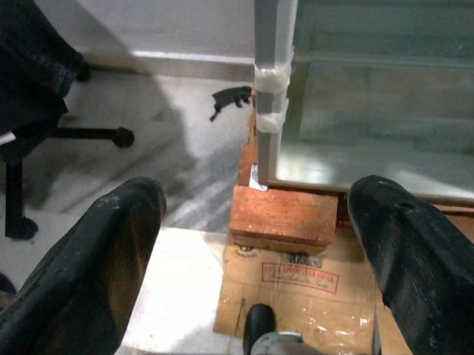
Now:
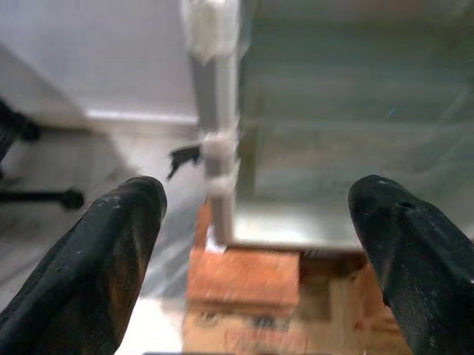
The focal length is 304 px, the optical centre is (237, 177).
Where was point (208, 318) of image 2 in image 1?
[247, 249]
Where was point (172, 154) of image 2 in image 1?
[215, 95]
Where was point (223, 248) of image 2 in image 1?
[265, 186]
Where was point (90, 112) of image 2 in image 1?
[136, 51]
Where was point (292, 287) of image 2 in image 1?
[329, 228]
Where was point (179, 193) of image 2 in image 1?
[221, 136]
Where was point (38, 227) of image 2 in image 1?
[94, 161]
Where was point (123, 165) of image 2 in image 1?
[168, 106]
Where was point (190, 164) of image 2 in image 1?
[233, 107]
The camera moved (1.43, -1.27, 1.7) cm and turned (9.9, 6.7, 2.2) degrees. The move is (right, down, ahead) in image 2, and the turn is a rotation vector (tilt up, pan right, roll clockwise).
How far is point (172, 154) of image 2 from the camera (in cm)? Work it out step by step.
In image 1: (215, 95)
Lens distortion: small
With the camera's turn undone = (215, 95) rotated by (-9.9, -6.7, -2.2) degrees = (178, 150)
Parallax in x = 178 - 172 = 6 px, too small to triangulate
Depth ≈ 91.8 cm
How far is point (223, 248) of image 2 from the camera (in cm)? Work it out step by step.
In image 1: (265, 186)
Lens distortion: small
With the camera's turn undone = (265, 186) rotated by (-9.9, -6.7, -2.2) degrees = (231, 239)
Parallax in y = 239 - 248 = -9 px, too small to triangulate
Depth ≈ 57.4 cm
